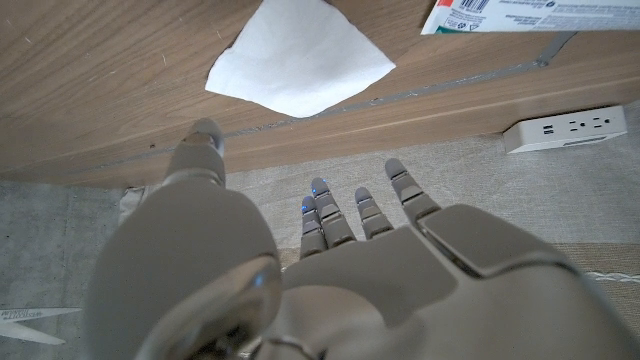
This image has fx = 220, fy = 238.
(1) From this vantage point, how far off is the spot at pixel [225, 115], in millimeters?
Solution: 328 millimeters or so.
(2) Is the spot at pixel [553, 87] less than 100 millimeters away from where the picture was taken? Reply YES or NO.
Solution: NO
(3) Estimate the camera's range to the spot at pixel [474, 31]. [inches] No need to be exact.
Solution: 7 inches from the camera.
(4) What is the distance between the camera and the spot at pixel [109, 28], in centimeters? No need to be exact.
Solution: I'd estimate 18 centimeters.
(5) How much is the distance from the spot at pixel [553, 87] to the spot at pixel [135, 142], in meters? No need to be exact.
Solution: Estimated: 0.67 meters.
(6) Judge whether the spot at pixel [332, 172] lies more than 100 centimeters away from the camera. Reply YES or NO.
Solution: NO
